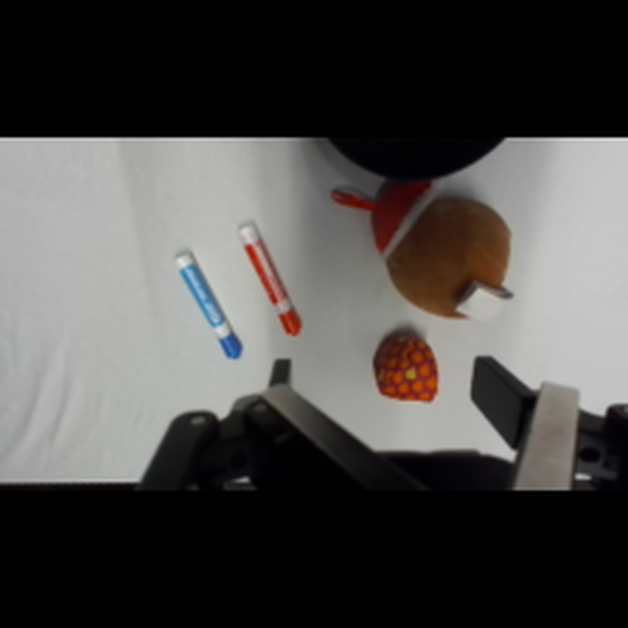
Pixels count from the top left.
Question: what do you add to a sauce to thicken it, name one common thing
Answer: cornstarch

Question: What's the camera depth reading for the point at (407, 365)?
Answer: Maybe 33.2 centimeters.

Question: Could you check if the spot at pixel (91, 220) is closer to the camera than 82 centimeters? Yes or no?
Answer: yes

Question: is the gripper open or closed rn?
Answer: The gripper is open, with its fingers spread wide apart.

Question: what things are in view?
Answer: A blue marker, a red marker, a brown and red plush toy with a tag, a small orange and purple patterned object, and part of a round black object on a white cloth, plus the gripper.

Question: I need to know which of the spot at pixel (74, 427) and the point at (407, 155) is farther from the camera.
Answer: The farther one is the spot at pixel (74, 427).

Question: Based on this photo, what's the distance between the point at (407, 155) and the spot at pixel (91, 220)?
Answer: ~30.9 centimeters

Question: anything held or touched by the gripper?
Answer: nothing

